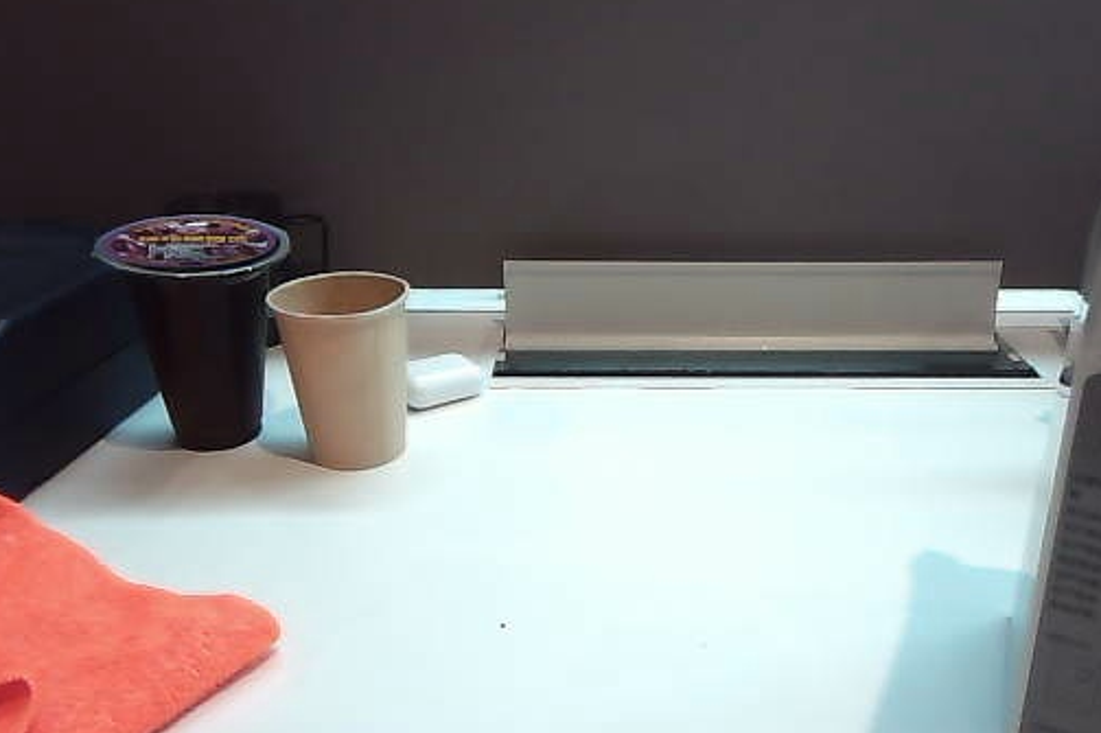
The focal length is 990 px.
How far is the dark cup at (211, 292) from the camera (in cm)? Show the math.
Physical size ≈ 11.6 cm
Endpoints: (179, 217), (262, 408)
Apparent size = √((262 - 179)² + (408 - 217)²) = 208 px
Distance = focal length × physical size / apparent size = 990 × 11.6 / 208 = 55.2 cm
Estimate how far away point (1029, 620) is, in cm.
29.8
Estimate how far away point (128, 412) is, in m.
0.61
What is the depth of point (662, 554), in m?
0.48
